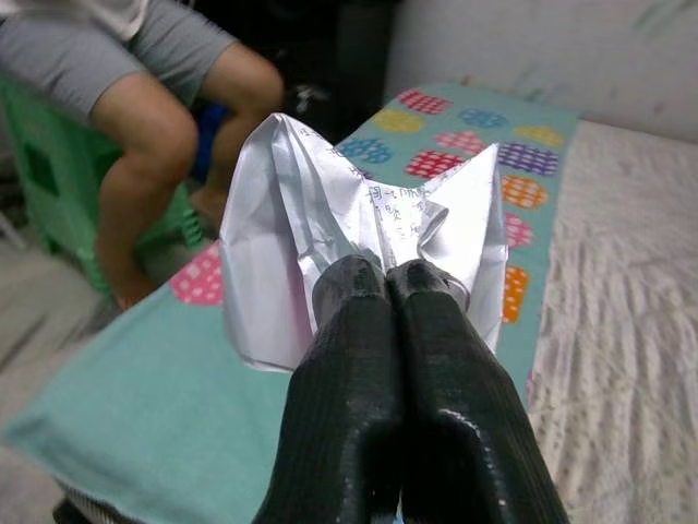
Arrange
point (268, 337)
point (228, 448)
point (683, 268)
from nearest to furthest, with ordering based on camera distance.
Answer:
1. point (268, 337)
2. point (228, 448)
3. point (683, 268)

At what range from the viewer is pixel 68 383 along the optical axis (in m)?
0.458

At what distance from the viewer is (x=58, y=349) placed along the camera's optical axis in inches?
37.67

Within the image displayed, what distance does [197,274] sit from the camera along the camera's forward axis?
1.986 feet

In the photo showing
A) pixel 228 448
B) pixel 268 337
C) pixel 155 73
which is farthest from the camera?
pixel 155 73

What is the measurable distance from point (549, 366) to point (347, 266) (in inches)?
20.45

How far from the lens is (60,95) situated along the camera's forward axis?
74.7 centimetres

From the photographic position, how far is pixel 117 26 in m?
0.842

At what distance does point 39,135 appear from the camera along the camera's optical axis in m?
0.904

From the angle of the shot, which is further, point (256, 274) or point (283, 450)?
point (256, 274)

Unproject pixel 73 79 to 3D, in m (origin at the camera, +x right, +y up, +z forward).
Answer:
(-0.461, 0.304, 0.736)

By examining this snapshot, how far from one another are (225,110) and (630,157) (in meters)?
0.968

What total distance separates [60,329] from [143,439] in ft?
2.440

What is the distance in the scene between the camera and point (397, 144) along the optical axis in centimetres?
98.9

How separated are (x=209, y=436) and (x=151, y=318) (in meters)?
0.182

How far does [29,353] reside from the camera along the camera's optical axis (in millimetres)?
943

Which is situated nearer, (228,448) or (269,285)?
(269,285)

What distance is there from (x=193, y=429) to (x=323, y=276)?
38.8 centimetres

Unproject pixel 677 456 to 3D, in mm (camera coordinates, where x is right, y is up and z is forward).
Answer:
(338, -201, 459)

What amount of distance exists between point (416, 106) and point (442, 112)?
0.235ft

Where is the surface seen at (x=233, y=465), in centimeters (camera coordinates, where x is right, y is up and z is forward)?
(-10.6, -18.6, 40.5)

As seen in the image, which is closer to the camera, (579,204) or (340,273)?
(340,273)

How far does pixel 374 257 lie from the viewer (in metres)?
0.115
